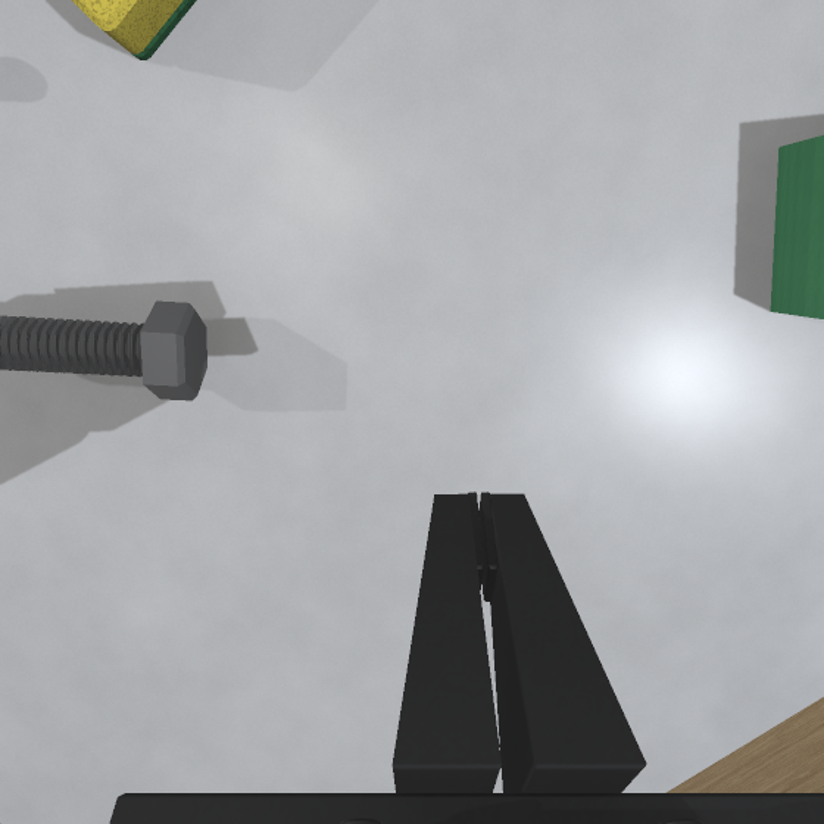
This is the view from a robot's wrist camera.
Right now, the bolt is 6.1 inches from the gripper tips.
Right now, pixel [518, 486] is 5.8 inches from the gripper tips.
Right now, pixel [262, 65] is 7.1 inches from the gripper tips.
